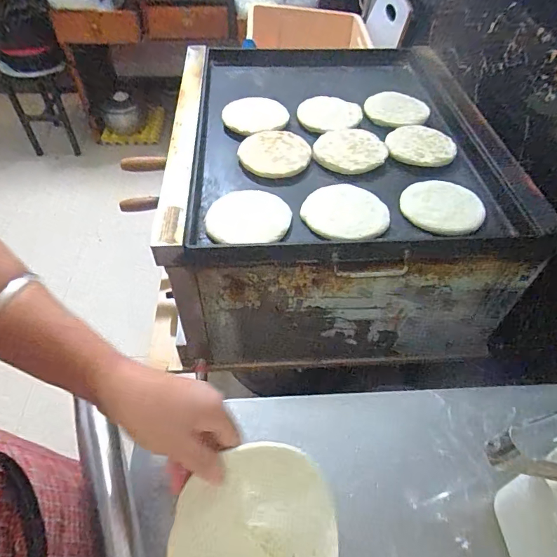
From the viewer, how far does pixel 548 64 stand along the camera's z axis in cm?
65.8

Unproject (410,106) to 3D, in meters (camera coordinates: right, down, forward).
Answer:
(0.266, -0.346, 0.833)

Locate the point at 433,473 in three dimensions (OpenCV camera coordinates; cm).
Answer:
(15.4, 19.3, 41.0)

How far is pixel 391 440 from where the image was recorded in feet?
1.395

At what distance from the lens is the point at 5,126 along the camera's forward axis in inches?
81.24

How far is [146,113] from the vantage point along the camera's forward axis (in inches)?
81.86

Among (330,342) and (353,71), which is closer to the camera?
(330,342)

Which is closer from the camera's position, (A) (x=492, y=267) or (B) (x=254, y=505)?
(B) (x=254, y=505)

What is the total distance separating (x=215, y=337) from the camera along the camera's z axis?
70.9cm

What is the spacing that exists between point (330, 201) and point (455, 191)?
0.207 meters

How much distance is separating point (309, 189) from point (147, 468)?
46.1 centimetres

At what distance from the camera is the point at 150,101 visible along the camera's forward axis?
2.151m

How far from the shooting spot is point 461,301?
2.257 feet

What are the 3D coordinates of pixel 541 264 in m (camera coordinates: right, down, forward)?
(0.400, -0.021, 0.626)

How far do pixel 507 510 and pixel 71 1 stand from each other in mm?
1913

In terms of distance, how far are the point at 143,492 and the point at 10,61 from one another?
6.458 ft

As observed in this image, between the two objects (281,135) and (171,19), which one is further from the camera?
(171,19)

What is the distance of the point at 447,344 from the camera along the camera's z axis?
788mm

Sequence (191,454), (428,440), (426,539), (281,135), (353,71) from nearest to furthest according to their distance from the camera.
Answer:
1. (191,454)
2. (426,539)
3. (428,440)
4. (281,135)
5. (353,71)

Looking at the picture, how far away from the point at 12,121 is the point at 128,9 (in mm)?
934

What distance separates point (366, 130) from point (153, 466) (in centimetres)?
65.0

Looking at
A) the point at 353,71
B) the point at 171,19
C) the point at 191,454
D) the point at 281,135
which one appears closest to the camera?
the point at 191,454

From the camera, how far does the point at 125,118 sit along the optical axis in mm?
2030
